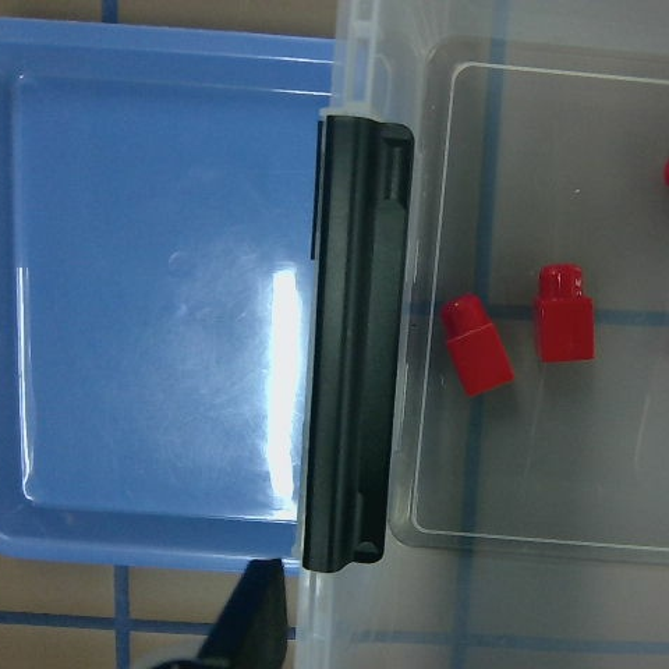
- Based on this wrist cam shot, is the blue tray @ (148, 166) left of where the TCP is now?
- Yes
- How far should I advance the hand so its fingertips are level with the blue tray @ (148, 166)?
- About 26.0cm.
